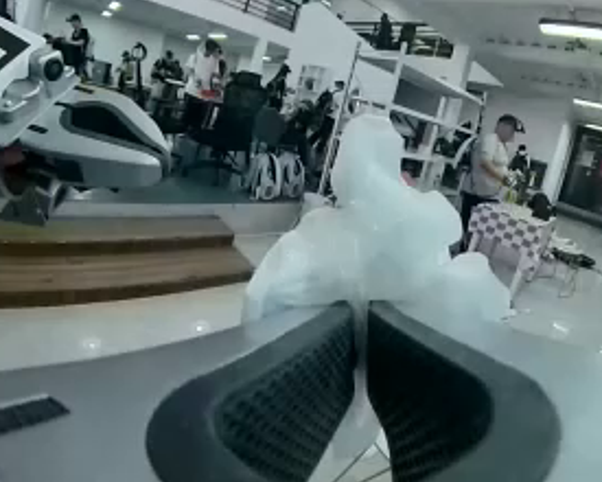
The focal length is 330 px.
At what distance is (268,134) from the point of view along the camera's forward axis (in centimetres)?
386.0

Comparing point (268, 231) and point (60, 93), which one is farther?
point (268, 231)

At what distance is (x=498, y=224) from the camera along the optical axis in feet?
9.371

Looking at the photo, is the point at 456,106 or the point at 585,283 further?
the point at 456,106

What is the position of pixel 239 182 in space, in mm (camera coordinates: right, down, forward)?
(-658, -593, 3516)

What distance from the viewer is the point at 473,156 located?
10.289 feet

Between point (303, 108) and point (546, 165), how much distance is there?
16.158ft

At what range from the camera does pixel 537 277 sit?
359.1 centimetres

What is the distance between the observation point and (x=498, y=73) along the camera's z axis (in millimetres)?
4955

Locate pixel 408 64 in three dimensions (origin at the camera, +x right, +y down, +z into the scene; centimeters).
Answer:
(97.5, -159.4, 262.4)

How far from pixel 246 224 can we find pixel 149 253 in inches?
40.24

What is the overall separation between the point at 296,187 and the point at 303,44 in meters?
6.088

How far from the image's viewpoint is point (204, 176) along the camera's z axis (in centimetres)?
343.8

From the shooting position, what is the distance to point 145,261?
88.03 inches

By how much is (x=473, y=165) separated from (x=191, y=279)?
2881 mm

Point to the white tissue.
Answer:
(355, 233)

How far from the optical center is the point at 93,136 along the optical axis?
0.206 m
